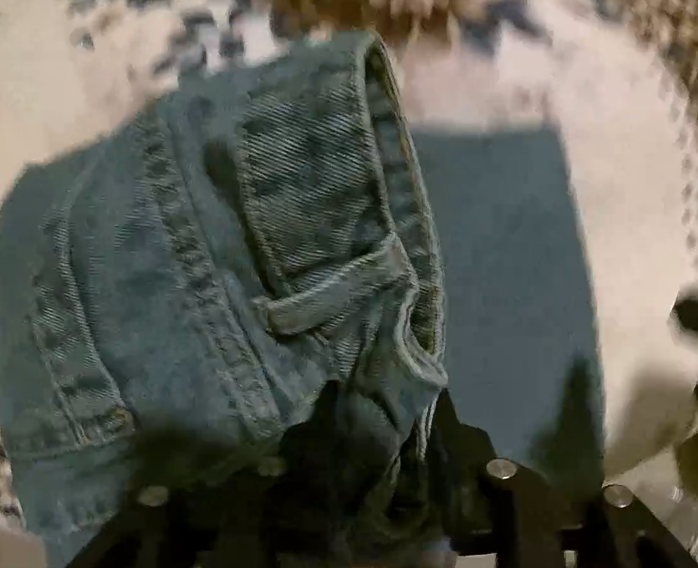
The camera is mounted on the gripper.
Need depth of point 214,206 from the camera. ~145mm
Quick one: depth of the pants seen at 227,266? Write not visible for anything that's not in the picture. ~147mm
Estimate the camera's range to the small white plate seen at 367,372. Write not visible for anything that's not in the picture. not visible
